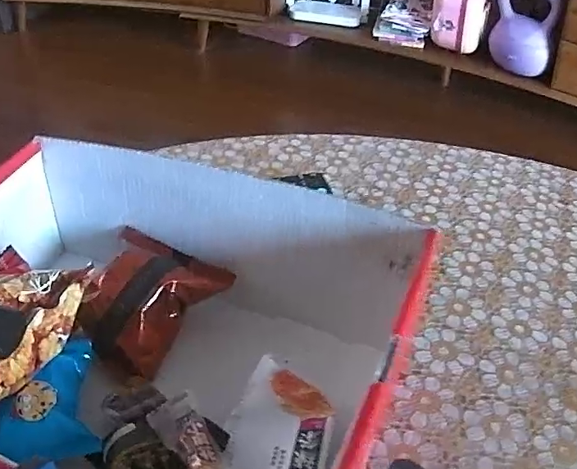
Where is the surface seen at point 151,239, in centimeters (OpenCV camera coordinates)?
(-9.1, 0.3, 40.2)

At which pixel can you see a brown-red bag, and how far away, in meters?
(154, 300), 0.360 meters

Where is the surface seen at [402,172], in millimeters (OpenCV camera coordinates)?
(105, -59, 559)

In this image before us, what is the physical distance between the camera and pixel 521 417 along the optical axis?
1.168 feet

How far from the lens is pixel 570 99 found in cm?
149.7

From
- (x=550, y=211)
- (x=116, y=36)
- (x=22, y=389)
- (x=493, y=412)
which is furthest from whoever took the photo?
(x=116, y=36)

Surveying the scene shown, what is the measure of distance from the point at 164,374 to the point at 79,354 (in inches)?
2.21

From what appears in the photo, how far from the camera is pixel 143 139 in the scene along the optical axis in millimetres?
1547

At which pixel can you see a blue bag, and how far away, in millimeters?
(47, 407), 304 millimeters

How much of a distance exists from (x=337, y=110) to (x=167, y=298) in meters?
1.367

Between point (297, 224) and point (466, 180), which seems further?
point (466, 180)

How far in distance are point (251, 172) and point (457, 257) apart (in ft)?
0.653

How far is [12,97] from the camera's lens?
5.849ft

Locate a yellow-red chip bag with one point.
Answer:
[39,316]

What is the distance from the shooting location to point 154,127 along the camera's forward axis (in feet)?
5.227

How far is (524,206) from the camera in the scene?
1.740 ft

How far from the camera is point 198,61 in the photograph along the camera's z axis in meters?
1.912

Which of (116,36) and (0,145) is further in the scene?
(116,36)

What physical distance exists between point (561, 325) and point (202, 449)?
28.4 centimetres

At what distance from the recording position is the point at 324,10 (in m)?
1.775
